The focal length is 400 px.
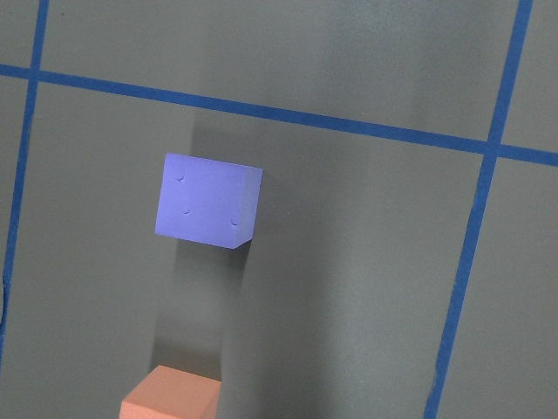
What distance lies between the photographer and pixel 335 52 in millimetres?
323

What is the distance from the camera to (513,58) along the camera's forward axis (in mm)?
303

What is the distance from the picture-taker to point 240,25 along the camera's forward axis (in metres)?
0.334

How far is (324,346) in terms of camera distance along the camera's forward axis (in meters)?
0.340

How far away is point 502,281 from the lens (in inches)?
12.39

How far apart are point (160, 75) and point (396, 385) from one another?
12.95 inches

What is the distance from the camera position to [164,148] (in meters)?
0.352

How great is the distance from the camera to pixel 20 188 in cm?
37.6

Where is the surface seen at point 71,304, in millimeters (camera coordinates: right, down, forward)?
(-194, 90, 376)

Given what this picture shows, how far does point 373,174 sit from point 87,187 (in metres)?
0.254

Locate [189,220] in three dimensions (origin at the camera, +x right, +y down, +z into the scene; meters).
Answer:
(-0.064, 0.009, 0.288)

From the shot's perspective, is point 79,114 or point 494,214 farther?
point 79,114

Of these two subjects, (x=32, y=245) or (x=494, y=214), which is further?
(x=32, y=245)

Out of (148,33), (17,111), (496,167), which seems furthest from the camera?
(17,111)

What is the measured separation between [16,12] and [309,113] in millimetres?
286

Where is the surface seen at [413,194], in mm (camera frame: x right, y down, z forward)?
(107, -11, 321)

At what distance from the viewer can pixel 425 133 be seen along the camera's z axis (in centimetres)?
31.7

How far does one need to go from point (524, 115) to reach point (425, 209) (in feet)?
0.331

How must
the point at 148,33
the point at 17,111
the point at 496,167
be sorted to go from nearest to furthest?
the point at 496,167, the point at 148,33, the point at 17,111

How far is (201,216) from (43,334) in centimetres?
22.7

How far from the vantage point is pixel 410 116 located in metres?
0.318

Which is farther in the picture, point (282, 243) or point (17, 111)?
point (17, 111)

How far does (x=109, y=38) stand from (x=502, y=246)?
1.219 feet
